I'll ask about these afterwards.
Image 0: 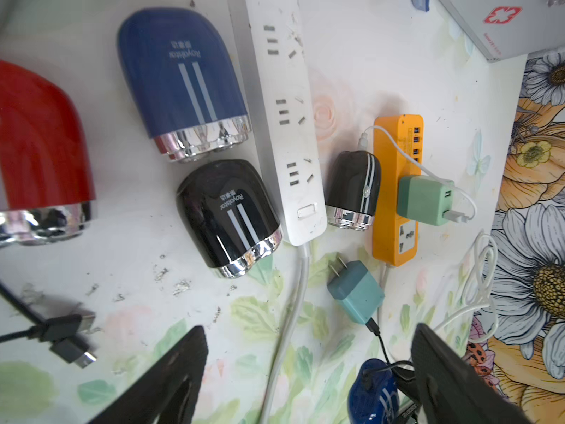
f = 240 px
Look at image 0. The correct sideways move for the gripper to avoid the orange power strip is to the left.
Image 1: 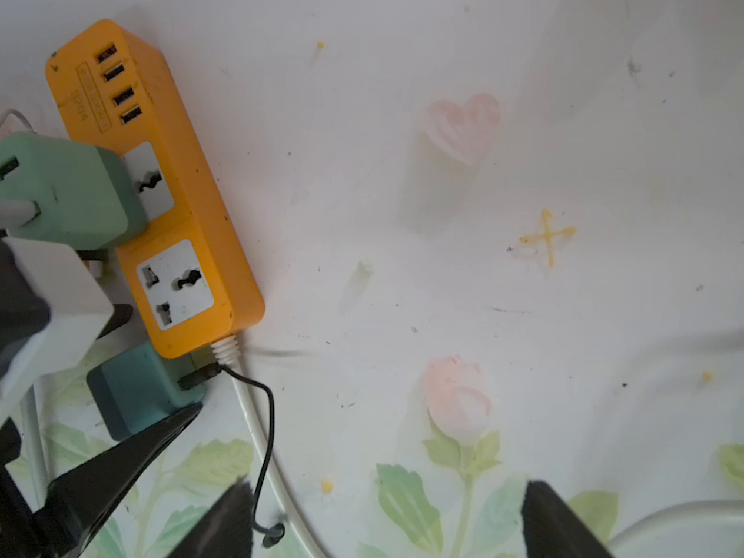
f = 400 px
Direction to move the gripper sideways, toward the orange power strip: left.
